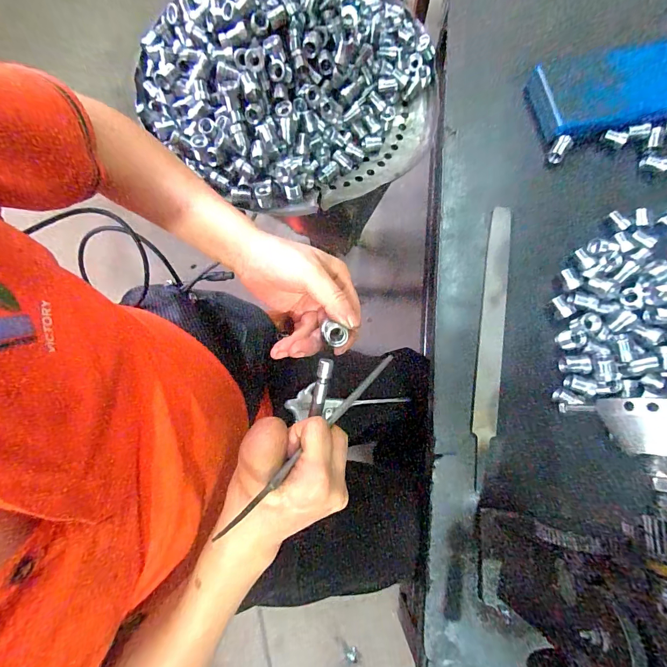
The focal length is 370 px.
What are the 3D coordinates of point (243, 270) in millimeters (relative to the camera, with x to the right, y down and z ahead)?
(-76, -53, 308)

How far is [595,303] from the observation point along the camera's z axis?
377 millimetres

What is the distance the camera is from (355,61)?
46.6cm

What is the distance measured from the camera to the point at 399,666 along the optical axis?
0.816 metres

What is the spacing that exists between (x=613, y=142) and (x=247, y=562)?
1.860ft

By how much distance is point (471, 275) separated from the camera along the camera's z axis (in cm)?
40.8

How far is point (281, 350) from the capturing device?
29.5 cm

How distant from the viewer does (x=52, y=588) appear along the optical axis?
7.35 inches

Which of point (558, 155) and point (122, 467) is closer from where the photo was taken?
point (122, 467)

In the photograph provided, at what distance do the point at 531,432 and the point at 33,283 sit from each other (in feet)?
1.371

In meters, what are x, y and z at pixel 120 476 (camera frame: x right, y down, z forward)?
(-0.139, 0.093, 0.238)

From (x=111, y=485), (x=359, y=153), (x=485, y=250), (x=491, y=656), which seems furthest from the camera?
(x=359, y=153)

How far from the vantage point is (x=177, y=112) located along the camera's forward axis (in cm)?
45.7

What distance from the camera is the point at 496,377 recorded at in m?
0.378

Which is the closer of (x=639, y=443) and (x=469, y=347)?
(x=639, y=443)

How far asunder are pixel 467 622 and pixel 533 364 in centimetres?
25.6

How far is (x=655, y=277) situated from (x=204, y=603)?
0.501 meters

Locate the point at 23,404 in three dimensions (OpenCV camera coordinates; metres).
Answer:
(-0.155, 0.036, 0.183)

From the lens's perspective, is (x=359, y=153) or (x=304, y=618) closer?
(x=359, y=153)

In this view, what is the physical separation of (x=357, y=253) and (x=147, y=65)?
2.221ft

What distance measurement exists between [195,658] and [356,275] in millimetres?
897

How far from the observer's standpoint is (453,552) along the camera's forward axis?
1.161ft

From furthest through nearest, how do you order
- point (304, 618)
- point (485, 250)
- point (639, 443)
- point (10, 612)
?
point (304, 618) → point (485, 250) → point (639, 443) → point (10, 612)
